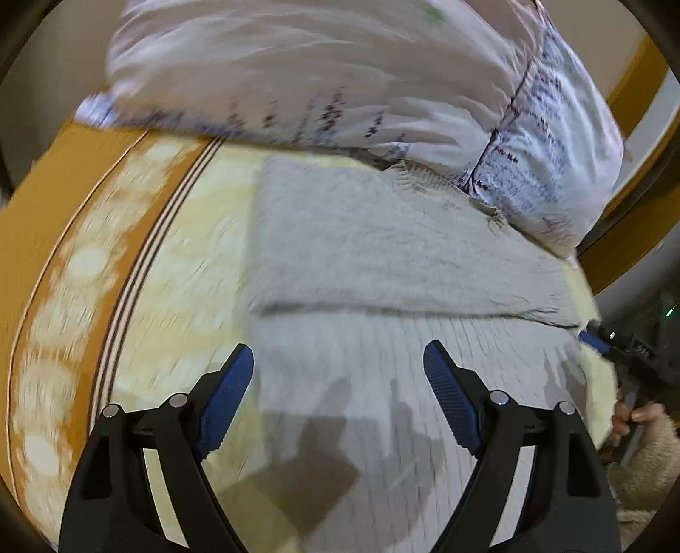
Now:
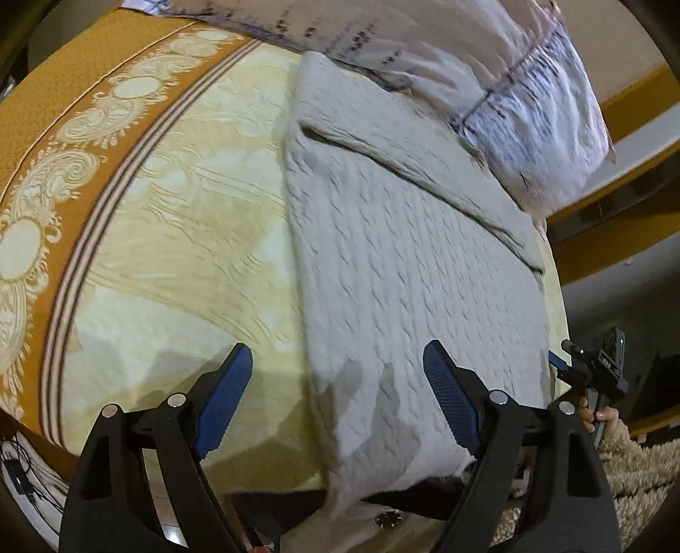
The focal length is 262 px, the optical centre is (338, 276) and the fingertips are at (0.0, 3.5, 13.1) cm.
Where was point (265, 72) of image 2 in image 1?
[222, 201]
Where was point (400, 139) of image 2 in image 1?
[396, 260]
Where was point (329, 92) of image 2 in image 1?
[297, 222]
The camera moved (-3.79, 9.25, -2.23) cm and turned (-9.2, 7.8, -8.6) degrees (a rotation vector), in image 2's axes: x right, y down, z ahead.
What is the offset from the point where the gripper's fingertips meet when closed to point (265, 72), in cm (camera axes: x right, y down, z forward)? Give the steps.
In image 1: (222, 201)
Lens distortion: too large to triangulate
Depth ≈ 19.3 cm
Right of the camera ≈ -7.2 cm
Down from the camera ≈ -20.1 cm
Offset = (right, down, depth) − fingertips = (-7.2, -20.1, 19.3) − (0.0, 3.5, 13.1) = (-7.2, -23.6, 6.2) cm
Would the fingertips close on that exact spot? no
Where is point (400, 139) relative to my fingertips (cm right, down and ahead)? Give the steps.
In image 1: (396, 260)
Lens distortion: too large to triangulate
Depth ≈ 25.5 cm
Right of the camera ≈ 6.8 cm
Down from the camera ≈ -15.1 cm
Offset = (right, down, depth) − fingertips = (6.8, -15.1, 25.5) − (0.0, 3.5, 13.1) = (6.8, -18.6, 12.4) cm
Would the fingertips close on that exact spot? no
